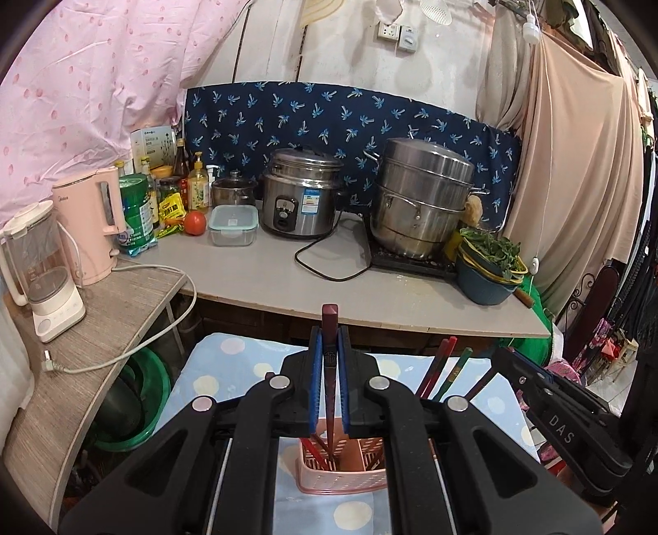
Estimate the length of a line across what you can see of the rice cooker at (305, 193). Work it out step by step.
True size ≈ 24.1 cm
Edges: (263, 193), (341, 193)
Size in pixels = 341 - 263 = 78 px
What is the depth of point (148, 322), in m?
0.365
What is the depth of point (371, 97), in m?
0.779
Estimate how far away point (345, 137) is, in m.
0.869
